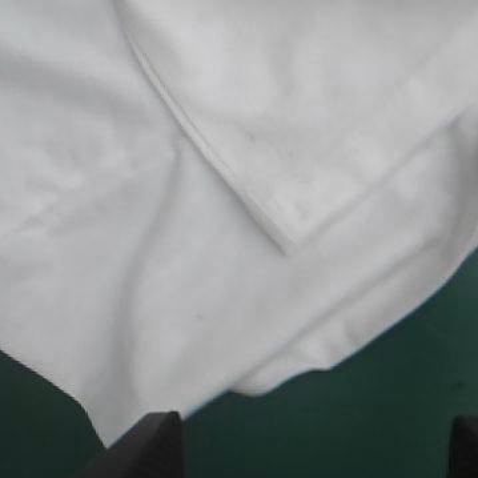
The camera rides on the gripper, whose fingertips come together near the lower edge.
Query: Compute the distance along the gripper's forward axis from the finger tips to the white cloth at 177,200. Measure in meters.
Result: 0.157 meters
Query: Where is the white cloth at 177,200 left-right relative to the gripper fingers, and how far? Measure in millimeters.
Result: 54 millimeters to the left
